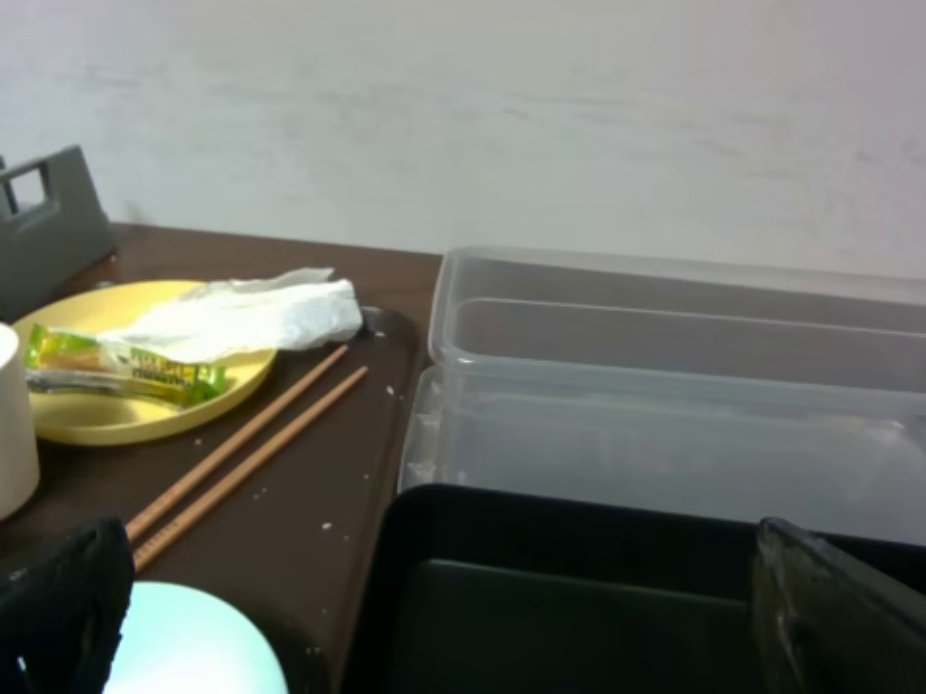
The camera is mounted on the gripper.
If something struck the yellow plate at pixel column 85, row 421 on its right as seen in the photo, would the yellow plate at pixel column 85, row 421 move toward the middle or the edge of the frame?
The edge
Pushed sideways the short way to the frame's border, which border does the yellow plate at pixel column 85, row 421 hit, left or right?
Left
